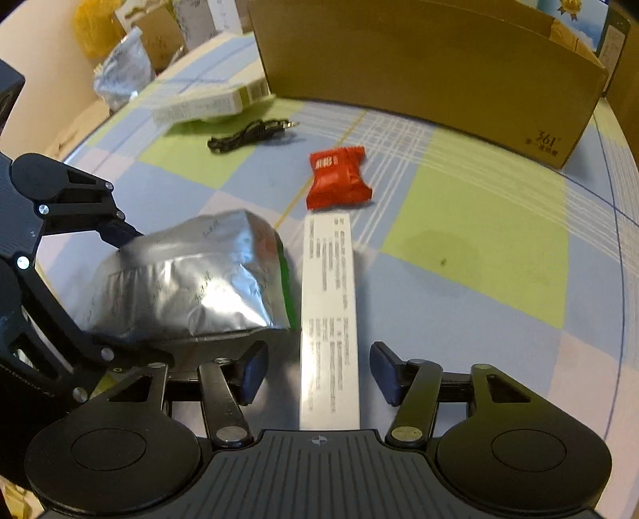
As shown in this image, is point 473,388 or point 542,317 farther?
point 542,317

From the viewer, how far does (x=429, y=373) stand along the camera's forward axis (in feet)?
0.28

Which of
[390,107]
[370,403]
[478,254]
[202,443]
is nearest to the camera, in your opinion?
[202,443]

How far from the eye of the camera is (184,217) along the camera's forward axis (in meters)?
0.23

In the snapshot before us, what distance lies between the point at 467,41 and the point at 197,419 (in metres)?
0.33

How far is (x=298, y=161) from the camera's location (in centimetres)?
24.6

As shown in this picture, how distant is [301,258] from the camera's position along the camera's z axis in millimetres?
201

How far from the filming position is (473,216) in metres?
0.20

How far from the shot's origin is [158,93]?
363 mm

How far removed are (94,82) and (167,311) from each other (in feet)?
4.00

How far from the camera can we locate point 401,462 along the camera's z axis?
0.158 feet

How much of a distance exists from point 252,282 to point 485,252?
0.529ft

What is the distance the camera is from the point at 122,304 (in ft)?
0.51

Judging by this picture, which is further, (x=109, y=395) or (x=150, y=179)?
(x=150, y=179)

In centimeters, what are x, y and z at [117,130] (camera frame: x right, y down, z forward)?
(-29.3, -21.1, 32.8)

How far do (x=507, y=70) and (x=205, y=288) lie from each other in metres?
0.28

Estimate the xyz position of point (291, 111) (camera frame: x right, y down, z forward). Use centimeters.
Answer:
(-2.7, -17.4, 28.5)

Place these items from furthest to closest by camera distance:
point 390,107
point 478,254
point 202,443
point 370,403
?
point 390,107 → point 478,254 → point 370,403 → point 202,443

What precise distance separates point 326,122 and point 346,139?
1.39 inches

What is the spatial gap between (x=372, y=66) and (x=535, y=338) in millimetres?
262

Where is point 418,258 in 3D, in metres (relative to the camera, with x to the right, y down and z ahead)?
(0.069, -0.011, 0.194)

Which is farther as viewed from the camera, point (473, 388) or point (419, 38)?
point (419, 38)

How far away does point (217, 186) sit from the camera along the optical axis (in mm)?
243
